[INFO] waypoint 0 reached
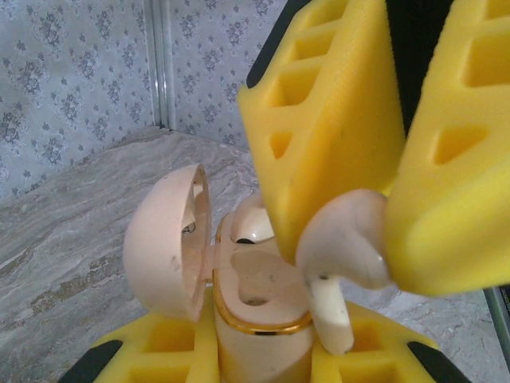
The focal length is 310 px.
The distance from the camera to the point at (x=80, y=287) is 369 mm.
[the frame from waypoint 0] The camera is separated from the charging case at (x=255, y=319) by 54 mm.
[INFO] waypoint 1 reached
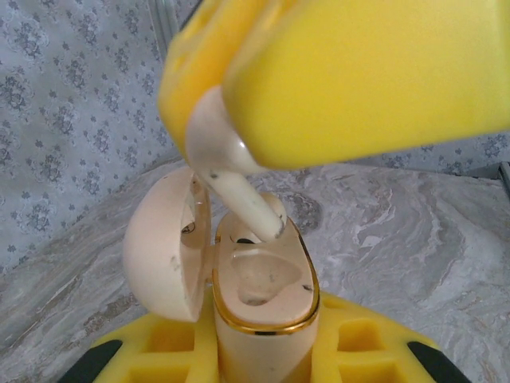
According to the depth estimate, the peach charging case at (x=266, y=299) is 62 mm from the camera.
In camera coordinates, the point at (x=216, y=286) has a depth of 63 mm.
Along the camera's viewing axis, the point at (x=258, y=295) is 63 mm out.
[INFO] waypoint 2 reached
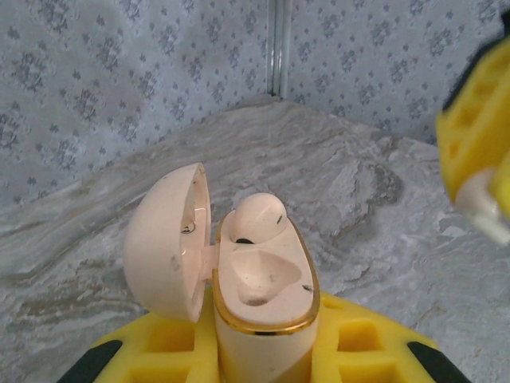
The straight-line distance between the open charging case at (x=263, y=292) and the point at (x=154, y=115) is 574 mm.
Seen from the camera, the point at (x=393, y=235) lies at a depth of 412 mm.
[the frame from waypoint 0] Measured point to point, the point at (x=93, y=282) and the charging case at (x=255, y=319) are 389 mm apart.
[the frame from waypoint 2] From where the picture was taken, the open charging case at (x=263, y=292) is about 65 mm away.
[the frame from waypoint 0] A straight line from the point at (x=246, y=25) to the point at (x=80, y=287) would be 569 mm long.
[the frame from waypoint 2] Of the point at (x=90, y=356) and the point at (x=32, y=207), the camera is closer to the point at (x=90, y=356).
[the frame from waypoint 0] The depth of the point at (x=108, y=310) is 350 mm.
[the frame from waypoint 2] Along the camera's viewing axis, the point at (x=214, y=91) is 685 mm out.
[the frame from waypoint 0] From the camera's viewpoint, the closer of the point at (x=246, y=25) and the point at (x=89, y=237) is the point at (x=89, y=237).
